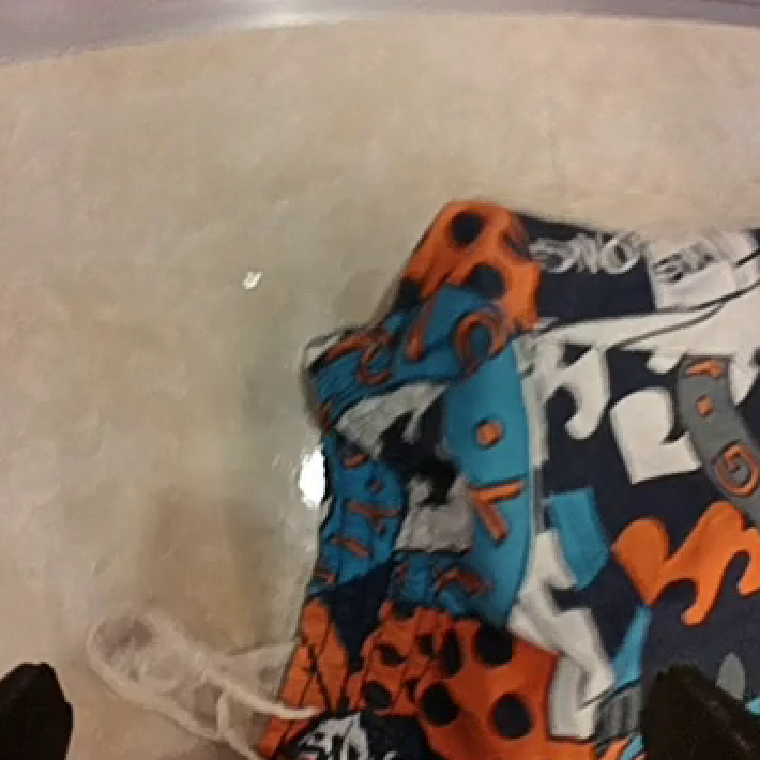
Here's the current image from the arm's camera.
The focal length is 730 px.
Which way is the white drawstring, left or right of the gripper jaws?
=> Left, that's it.
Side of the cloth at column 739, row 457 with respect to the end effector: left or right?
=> Pretty sure it's right.
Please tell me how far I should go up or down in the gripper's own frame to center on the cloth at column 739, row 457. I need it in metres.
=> Shift 0.040 meters down.
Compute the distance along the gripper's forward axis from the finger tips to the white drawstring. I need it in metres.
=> The white drawstring: 0.092 meters.
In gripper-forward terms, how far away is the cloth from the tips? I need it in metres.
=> Approx. 0.121 meters.
